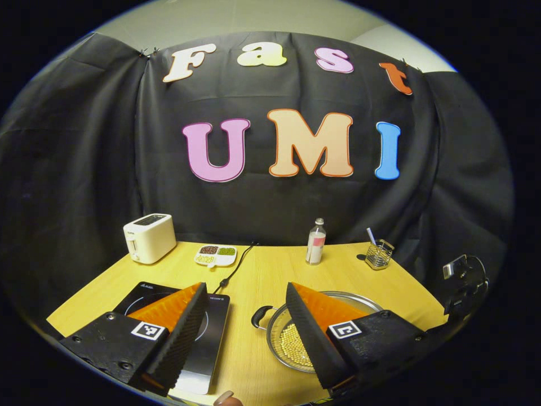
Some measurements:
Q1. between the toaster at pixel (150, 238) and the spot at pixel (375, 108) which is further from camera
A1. the spot at pixel (375, 108)

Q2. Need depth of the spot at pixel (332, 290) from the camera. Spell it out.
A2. forty-five centimetres

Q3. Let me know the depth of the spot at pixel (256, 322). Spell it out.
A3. twenty-nine centimetres

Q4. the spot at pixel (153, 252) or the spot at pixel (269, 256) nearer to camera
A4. the spot at pixel (153, 252)

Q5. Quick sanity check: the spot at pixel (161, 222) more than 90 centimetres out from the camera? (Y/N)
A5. N

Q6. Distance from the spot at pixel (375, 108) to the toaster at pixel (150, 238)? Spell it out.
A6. one hundred eight centimetres

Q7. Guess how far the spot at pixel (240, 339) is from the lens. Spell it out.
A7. twenty-eight centimetres

